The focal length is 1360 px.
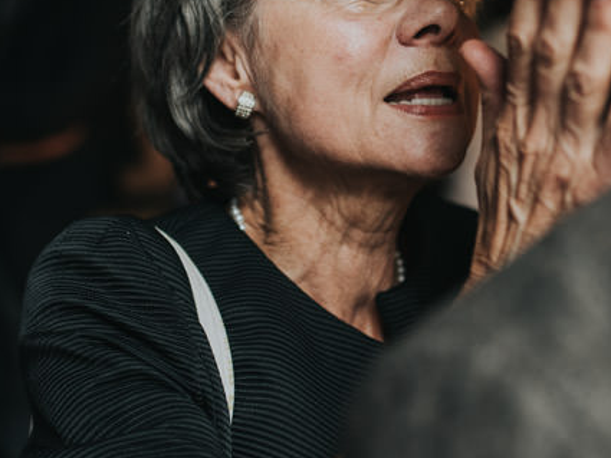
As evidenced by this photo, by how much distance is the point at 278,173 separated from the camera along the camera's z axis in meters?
1.63

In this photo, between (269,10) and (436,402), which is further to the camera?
(269,10)

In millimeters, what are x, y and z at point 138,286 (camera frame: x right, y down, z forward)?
(-163, 56, 1348)

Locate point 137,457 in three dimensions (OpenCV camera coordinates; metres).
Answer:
(-0.14, 0.20, 1.19)

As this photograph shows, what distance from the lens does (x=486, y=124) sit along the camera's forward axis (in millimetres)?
1160

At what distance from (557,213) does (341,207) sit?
1.78 ft

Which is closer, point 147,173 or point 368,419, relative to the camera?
point 368,419

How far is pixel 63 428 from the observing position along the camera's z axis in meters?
1.25

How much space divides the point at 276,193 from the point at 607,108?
0.69m

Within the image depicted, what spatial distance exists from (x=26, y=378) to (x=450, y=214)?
64cm

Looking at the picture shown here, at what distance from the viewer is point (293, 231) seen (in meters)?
1.60

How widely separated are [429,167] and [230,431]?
0.39 meters

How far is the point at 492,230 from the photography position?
1.18 m

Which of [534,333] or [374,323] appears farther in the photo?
[374,323]

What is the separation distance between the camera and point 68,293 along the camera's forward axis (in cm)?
134

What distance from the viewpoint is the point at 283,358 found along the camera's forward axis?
138cm

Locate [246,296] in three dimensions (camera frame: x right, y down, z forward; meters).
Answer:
(-0.06, 0.07, 1.43)

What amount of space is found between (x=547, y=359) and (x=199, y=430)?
0.64 metres

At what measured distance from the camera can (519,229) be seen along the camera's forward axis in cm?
114

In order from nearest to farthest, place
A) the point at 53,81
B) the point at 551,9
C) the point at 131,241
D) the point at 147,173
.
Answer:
1. the point at 551,9
2. the point at 131,241
3. the point at 53,81
4. the point at 147,173

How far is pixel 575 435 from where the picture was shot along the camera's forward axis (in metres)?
0.65

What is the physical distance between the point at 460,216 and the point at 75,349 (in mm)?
635

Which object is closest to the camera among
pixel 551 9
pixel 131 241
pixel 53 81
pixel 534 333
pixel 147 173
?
pixel 534 333
